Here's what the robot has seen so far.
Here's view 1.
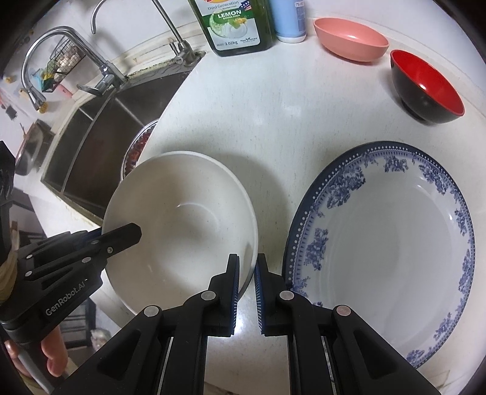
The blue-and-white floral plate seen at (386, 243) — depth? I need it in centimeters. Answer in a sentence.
The blue-and-white floral plate seen at (386, 243) sits about 12.4 centimetres away.
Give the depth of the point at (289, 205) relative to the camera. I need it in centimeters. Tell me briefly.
Its depth is about 16.1 centimetres.
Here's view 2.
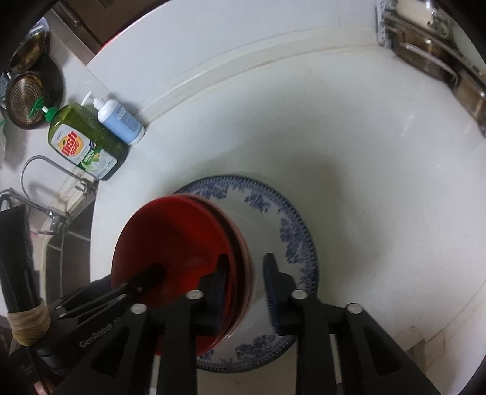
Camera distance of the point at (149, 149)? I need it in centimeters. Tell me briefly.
I'd estimate 34.9 centimetres.
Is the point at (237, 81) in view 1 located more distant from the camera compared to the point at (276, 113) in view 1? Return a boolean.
True
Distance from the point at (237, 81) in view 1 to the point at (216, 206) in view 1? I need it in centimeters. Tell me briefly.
It's about 19.4 centimetres.
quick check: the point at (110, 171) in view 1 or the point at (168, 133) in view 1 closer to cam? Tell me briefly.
The point at (168, 133) in view 1 is nearer.
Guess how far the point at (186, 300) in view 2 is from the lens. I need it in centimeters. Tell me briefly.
It's roughly 7.2 centimetres from the lens.
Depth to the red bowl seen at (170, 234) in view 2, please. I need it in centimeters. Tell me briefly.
The depth is 16.3 centimetres.
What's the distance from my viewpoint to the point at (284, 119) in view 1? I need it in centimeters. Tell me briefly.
Around 18.7 centimetres.
